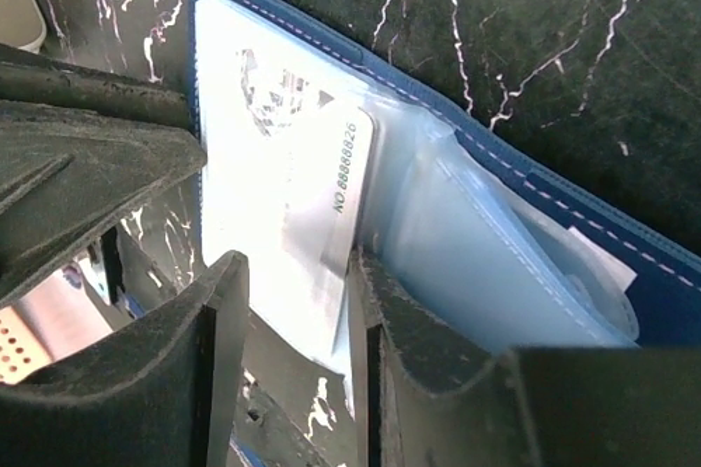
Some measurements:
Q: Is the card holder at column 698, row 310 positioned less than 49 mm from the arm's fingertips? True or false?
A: False
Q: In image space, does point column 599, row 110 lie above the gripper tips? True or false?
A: True
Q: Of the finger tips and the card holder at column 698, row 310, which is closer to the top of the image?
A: The finger tips
